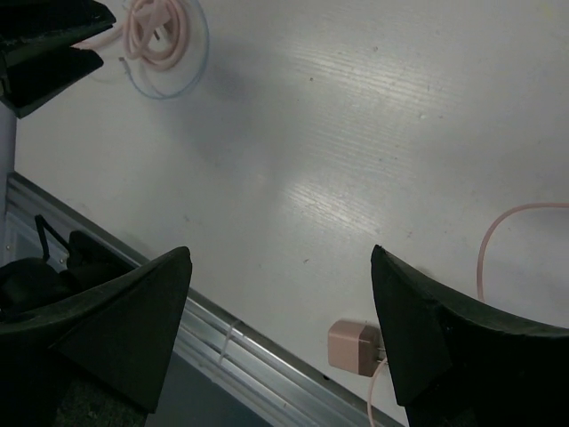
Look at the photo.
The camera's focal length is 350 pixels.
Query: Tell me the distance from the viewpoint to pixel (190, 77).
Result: Pixel (190, 77) appears at a camera distance of 15.7 inches.
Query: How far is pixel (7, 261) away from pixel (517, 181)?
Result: The distance separating pixel (7, 261) and pixel (517, 181) is roughly 32.1 inches.
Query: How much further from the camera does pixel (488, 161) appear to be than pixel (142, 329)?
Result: Along the optical axis, pixel (488, 161) is offset behind pixel (142, 329) by 6.8 inches.
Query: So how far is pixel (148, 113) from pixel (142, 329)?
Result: The distance of pixel (148, 113) from pixel (142, 329) is about 15.5 inches.
